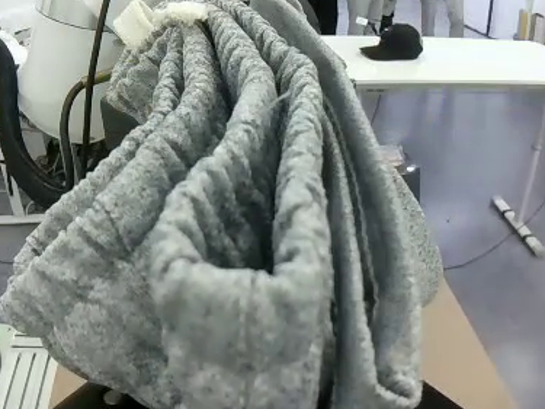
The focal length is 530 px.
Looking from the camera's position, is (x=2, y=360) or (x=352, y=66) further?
(x=352, y=66)

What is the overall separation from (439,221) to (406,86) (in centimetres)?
95.7

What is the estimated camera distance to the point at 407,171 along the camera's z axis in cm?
209.2

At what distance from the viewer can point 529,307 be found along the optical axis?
191.9 centimetres

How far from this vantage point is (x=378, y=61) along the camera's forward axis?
1.859 meters

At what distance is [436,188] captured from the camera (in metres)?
2.727

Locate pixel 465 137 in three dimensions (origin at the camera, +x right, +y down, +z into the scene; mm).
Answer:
(1252, -419, 3237)

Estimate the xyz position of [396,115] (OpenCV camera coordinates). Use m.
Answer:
(0.861, -0.609, 3.565)

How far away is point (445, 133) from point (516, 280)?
1469 mm

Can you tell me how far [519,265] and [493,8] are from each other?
14.284ft

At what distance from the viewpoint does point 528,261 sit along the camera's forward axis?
2161 mm

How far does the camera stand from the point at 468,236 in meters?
2.347

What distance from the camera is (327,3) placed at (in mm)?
3918

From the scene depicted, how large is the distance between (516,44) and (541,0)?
316.3 centimetres

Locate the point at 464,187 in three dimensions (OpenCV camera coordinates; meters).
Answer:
(1.035, -0.084, 2.720)

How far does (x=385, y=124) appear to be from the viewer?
3.442m

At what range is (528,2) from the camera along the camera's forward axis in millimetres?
4777

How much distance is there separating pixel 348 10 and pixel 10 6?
2499mm

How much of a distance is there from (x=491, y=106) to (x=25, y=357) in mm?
3659
